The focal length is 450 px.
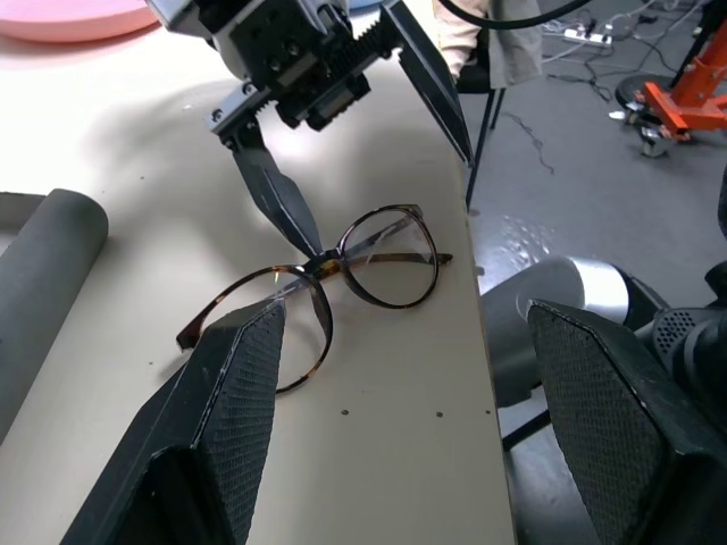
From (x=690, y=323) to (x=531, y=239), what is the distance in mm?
888

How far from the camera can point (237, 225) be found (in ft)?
0.743

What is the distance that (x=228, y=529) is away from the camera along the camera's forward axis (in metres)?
0.066

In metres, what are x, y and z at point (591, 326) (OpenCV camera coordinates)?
(0.041, 0.009, 0.080)

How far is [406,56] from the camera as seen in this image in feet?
0.621

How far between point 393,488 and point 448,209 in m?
0.146

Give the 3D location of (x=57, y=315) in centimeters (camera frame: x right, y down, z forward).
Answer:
(-12.6, 1.7, 18.1)

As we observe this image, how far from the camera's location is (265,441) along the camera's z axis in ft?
0.286

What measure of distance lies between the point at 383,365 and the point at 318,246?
0.210 ft

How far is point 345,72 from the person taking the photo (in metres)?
0.202

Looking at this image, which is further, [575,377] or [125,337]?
[125,337]

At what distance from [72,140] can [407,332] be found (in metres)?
0.242

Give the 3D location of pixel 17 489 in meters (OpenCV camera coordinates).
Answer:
(-0.113, 0.070, 0.144)

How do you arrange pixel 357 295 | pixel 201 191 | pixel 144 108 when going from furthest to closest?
pixel 144 108 → pixel 201 191 → pixel 357 295

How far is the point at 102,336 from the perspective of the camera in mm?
184

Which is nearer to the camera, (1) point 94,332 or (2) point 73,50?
(1) point 94,332

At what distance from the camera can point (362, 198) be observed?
24.4 cm

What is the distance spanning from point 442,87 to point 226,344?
155mm

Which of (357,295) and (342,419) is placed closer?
(342,419)

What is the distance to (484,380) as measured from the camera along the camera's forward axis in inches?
6.92

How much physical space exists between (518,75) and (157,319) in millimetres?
1103

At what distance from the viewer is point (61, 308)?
18.3 centimetres

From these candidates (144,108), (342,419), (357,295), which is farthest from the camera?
(144,108)
